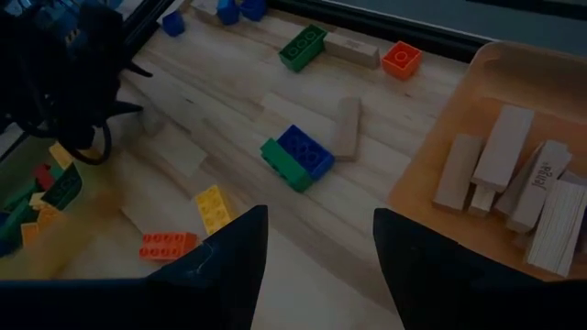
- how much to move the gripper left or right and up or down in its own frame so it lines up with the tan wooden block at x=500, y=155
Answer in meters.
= 0.159 right / 0.022 down
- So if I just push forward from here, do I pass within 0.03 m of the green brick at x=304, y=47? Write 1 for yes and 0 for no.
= 0
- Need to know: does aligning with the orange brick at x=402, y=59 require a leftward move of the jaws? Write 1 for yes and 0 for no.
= 0
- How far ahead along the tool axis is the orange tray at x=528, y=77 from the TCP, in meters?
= 0.192
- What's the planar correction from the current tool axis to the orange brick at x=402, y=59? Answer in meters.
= 0.113 right / 0.052 up
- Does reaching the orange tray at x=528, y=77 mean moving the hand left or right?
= right
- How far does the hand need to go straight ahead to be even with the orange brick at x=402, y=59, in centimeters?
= 27.6
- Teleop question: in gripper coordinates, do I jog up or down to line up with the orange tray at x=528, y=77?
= up
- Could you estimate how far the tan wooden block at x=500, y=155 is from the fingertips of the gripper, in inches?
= 8.4
